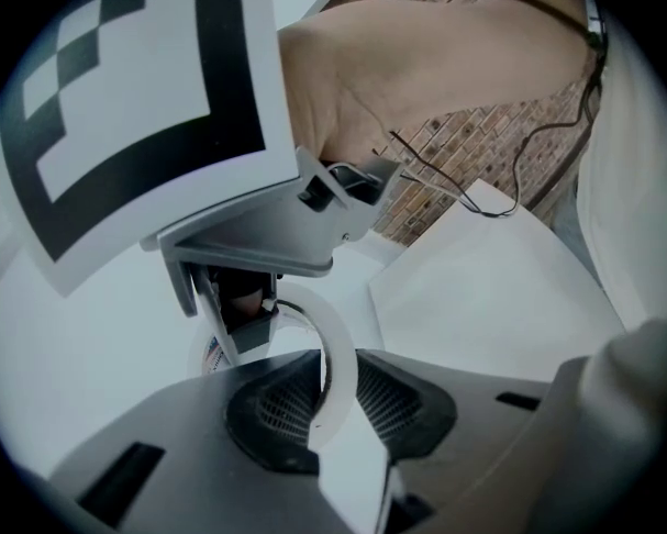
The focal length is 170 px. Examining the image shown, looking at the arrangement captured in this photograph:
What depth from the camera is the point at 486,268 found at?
0.37 metres

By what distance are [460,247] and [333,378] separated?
22.26 inches

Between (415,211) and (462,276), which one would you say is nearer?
(462,276)

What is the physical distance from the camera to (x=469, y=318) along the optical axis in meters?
0.37

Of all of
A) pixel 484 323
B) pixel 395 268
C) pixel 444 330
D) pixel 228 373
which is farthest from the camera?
pixel 395 268

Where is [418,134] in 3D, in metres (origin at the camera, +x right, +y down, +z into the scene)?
(0.343, -0.540, 0.523)

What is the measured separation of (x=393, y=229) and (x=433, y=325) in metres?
0.56

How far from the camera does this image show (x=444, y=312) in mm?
440

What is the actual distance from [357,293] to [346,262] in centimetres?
14.5

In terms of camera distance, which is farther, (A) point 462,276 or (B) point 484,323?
(A) point 462,276

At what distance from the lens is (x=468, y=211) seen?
0.45 metres

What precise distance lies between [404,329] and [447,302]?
0.17 m

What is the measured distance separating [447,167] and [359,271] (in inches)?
25.61

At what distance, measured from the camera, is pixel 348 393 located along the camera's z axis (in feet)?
0.23

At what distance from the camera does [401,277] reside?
622 mm

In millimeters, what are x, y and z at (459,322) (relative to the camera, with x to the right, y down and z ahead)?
(359, 159, 392)

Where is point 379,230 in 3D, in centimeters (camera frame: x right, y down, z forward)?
(24.7, -19.7, 85.6)

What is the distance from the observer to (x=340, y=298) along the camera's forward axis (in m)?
0.64

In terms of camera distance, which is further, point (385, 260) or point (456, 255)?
point (385, 260)

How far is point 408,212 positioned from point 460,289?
0.50 metres

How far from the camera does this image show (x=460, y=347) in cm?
36.2

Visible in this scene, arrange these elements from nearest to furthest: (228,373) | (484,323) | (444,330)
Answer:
(228,373), (484,323), (444,330)

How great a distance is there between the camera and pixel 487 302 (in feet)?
1.13
